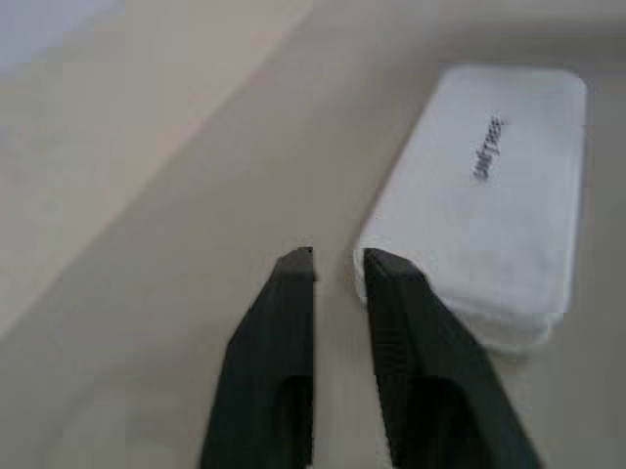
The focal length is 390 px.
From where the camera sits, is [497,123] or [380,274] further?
[497,123]

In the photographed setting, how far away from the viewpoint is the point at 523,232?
15.7 centimetres

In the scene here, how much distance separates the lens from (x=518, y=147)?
0.194m

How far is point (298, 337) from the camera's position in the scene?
0.215 ft

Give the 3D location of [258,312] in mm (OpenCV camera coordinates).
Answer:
(-10, 14, 70)

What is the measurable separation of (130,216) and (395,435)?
0.815ft

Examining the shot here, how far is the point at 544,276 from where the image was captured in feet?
0.469

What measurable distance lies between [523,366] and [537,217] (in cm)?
6.4

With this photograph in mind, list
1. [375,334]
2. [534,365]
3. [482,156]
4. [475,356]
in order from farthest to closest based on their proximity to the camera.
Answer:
[482,156]
[534,365]
[375,334]
[475,356]

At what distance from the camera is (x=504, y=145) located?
0.643ft

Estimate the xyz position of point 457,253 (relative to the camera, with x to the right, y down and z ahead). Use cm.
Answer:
(5.8, 0.7, 15.3)

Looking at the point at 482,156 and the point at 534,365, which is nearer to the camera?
the point at 534,365

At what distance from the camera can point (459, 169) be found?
0.187 metres

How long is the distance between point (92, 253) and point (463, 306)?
22.5 cm

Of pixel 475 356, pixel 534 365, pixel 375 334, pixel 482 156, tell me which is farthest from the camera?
pixel 482 156

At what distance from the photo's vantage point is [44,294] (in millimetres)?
229

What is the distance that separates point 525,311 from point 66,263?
0.849 ft

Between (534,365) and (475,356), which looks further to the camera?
(534,365)

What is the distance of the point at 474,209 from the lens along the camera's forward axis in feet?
0.552

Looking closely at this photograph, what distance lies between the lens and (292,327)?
67 millimetres

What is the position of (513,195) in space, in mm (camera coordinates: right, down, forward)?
(90, -19, 172)
